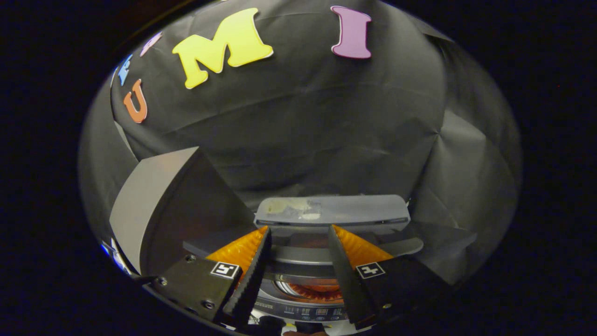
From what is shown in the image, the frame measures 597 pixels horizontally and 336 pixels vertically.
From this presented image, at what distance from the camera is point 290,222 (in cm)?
31.1

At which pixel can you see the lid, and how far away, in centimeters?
[332,211], 31.1 centimeters

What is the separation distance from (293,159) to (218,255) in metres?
0.700

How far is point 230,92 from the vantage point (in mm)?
408

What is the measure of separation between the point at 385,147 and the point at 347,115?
24.1 cm

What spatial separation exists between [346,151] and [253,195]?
77.9cm

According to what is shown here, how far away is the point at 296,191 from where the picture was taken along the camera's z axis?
41.63 inches

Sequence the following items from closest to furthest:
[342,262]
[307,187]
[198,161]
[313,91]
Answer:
[342,262]
[198,161]
[313,91]
[307,187]

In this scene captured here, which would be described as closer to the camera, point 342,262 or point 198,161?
point 342,262

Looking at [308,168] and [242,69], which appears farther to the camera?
[308,168]

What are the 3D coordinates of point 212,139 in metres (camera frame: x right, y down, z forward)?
(-0.419, -0.165, 0.592)

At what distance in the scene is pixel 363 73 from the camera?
38.8cm

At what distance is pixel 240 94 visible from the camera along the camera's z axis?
42.3cm

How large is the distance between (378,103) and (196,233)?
70.0 centimetres

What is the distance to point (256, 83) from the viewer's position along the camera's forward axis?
39.8 cm

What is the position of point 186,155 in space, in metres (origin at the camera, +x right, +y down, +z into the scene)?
(-0.213, -0.032, 0.212)

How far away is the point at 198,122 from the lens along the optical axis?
493 mm

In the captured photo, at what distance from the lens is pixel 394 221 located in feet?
0.862

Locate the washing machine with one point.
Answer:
[307, 291]
